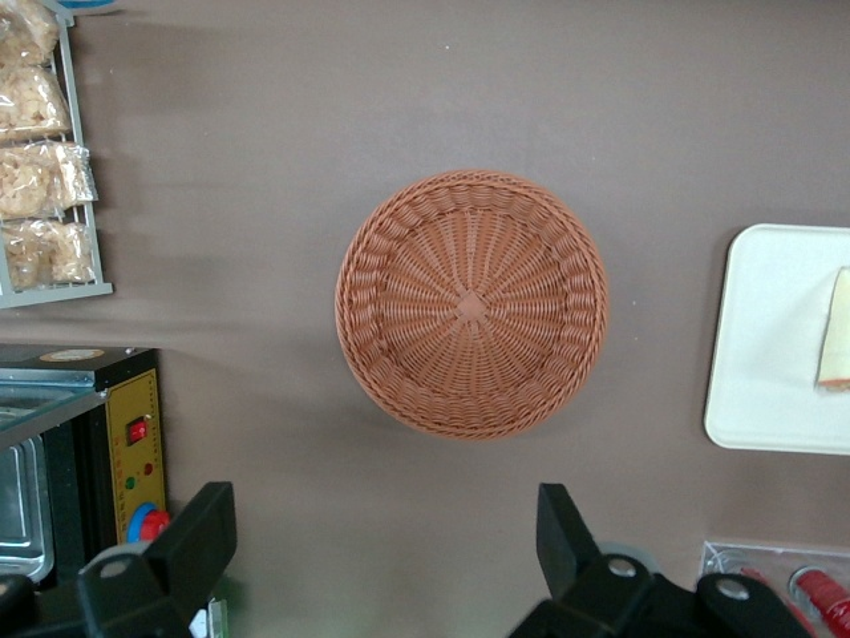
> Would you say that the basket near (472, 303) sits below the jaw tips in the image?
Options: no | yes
no
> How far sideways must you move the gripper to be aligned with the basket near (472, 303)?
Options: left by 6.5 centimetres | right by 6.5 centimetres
right by 6.5 centimetres
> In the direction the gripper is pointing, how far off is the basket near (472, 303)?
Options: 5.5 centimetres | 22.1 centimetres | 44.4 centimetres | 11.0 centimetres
44.4 centimetres
